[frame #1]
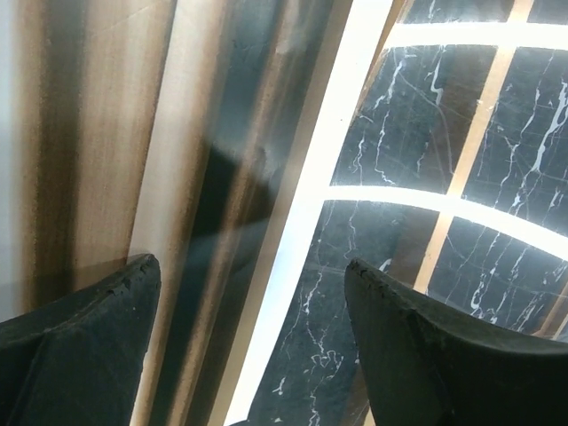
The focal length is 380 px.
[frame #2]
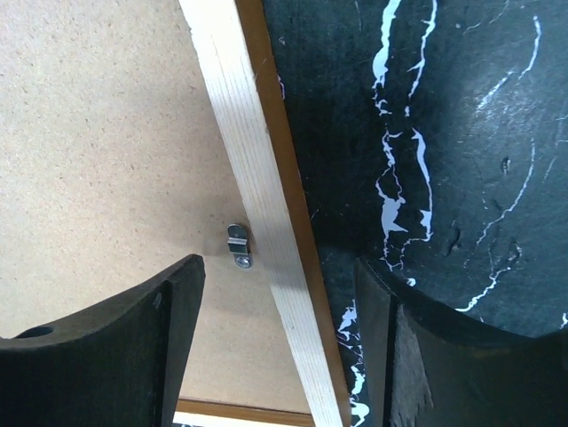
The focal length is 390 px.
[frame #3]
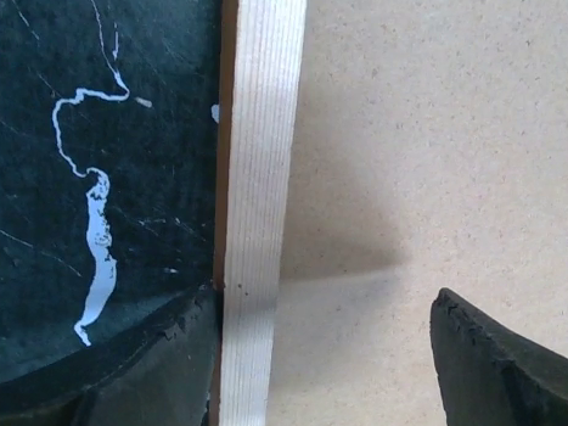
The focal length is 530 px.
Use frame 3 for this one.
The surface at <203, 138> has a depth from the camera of 140mm.
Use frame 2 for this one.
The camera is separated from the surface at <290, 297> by 153mm.
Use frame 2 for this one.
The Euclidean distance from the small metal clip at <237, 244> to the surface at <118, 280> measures 73mm.
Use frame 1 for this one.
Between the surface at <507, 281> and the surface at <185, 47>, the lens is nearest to the surface at <185, 47>.
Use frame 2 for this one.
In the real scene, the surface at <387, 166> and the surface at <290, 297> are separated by 64mm, point to point.
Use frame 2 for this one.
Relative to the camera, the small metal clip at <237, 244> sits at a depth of 152mm.
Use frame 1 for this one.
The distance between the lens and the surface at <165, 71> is 117mm.
